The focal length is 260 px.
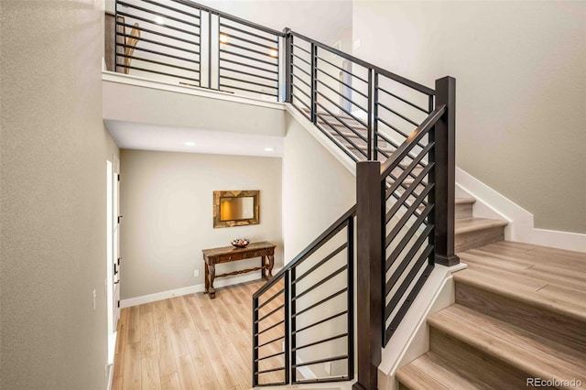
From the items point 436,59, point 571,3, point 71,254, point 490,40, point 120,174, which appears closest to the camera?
point 71,254

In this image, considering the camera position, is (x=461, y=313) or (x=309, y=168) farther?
(x=309, y=168)

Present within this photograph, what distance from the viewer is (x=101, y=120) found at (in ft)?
6.79

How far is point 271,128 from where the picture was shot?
285 cm

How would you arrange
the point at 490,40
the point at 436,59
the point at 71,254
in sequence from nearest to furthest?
the point at 71,254
the point at 490,40
the point at 436,59

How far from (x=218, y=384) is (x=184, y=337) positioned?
1071 mm

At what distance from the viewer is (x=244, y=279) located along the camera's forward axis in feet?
17.8

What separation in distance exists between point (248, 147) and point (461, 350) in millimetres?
3499

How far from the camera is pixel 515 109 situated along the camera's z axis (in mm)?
2162

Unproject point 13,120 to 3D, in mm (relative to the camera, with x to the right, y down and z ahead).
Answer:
(-700, -187, 662)

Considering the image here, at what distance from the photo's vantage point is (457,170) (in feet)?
8.50

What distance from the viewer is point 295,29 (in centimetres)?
549

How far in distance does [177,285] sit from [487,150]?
4.96 meters

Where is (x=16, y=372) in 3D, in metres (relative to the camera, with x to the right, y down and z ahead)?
(-0.69, 0.44, 0.66)

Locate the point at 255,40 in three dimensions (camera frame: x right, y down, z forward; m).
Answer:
(-0.84, -3.49, 5.98)

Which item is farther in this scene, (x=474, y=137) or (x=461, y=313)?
(x=474, y=137)

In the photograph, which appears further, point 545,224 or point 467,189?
point 467,189

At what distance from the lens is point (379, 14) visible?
330cm

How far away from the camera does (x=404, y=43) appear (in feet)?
9.97

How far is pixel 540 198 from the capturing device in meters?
2.04

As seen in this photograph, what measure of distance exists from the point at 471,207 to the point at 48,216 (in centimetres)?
285

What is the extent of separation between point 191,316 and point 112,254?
1.73 m

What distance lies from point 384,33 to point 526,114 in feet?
6.35
